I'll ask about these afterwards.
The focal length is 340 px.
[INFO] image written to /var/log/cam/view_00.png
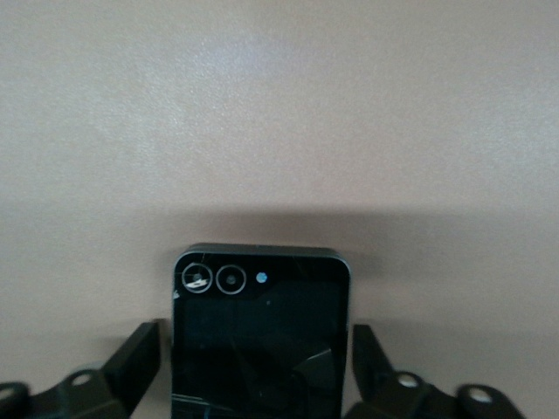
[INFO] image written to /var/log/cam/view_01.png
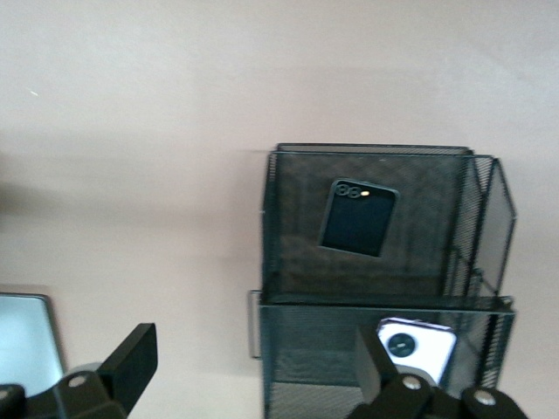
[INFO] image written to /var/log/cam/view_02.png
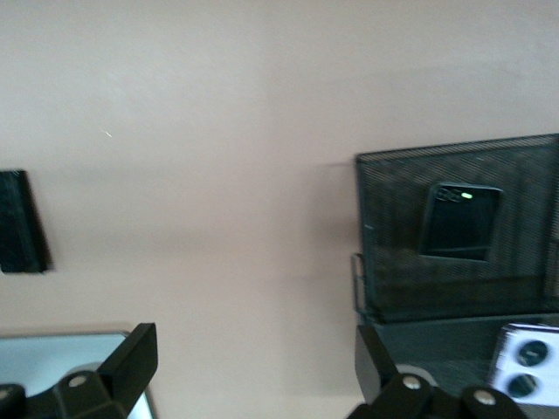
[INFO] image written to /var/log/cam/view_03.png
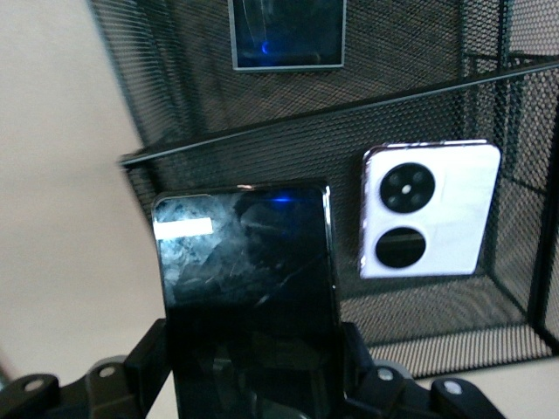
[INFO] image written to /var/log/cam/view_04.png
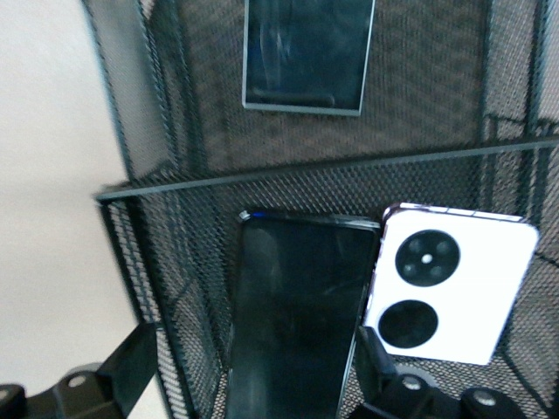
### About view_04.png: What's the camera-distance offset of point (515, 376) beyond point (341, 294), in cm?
6.9

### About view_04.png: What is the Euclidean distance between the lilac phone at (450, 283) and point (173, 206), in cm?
17.1

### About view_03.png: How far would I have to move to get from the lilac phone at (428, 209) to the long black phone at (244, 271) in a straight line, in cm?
12.2

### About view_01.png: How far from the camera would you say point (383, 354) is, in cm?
12.2

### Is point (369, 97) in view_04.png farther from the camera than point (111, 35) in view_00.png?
Yes

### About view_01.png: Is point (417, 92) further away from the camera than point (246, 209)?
No

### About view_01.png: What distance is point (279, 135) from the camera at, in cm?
43.0

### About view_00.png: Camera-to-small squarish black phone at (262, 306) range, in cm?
13.6

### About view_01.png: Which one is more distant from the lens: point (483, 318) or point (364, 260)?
point (364, 260)

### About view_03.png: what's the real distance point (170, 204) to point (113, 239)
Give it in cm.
27.0

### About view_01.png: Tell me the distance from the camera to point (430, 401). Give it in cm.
9.8

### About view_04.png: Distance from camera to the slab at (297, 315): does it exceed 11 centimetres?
Yes

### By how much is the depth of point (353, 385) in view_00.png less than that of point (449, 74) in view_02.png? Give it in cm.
22.9

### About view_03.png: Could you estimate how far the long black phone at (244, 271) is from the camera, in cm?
14.0

